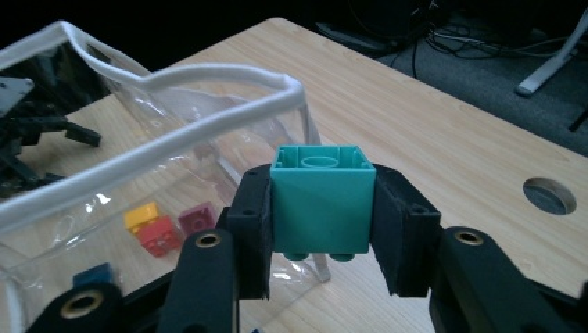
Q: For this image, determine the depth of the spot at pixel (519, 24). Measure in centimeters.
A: Approximately 149.8 centimeters.
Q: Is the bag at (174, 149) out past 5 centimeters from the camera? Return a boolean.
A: True
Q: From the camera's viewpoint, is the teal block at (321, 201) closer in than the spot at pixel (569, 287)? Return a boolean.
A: True
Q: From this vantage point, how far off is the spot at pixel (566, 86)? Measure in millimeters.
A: 1416 millimeters.
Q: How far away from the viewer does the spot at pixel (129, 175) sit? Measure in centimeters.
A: It's roughly 11.2 centimeters from the lens.
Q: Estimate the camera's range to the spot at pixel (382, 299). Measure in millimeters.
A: About 269 millimeters from the camera.
